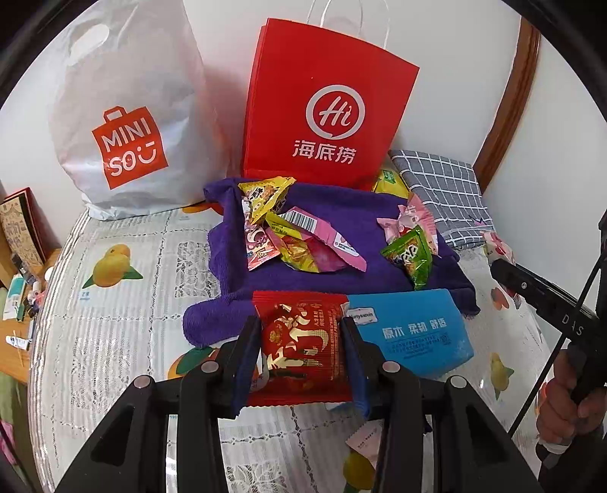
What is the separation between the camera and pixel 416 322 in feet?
0.597

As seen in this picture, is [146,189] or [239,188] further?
[239,188]

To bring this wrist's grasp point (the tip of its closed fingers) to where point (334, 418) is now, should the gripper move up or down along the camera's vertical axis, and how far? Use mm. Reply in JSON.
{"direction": "down", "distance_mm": 101}

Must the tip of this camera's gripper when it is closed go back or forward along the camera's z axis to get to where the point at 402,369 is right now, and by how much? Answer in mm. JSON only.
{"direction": "back", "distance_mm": 62}

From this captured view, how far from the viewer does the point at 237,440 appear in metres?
0.142

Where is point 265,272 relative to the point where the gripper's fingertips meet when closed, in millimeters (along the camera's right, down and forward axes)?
(-36, -25, 122)

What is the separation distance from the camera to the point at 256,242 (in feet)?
0.845

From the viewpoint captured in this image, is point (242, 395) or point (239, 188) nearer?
point (242, 395)

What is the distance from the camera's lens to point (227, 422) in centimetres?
15.0

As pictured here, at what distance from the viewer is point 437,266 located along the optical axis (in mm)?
316

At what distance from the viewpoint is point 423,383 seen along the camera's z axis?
65 mm

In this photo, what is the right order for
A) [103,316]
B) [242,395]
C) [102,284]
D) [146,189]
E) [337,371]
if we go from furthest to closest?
[146,189] → [102,284] → [103,316] → [337,371] → [242,395]

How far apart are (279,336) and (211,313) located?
0.335 ft

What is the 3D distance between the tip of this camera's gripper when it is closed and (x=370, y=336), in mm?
69

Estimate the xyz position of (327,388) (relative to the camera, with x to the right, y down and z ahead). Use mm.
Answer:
(12, 54, 90)

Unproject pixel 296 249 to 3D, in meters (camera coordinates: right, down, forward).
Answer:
(-0.003, -0.014, 0.241)

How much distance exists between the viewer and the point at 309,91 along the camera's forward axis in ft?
0.768

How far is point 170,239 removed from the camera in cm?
25.9

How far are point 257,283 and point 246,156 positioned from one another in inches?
7.16

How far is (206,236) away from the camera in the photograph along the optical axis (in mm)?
275

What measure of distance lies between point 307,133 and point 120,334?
32.9 centimetres

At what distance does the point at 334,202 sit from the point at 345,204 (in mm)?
19

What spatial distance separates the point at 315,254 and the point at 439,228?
265mm

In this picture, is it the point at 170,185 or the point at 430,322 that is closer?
the point at 430,322

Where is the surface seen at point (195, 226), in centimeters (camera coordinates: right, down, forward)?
(-13.5, -4.8, 28.1)

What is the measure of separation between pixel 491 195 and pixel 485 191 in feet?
0.088

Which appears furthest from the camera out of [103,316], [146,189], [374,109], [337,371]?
[374,109]
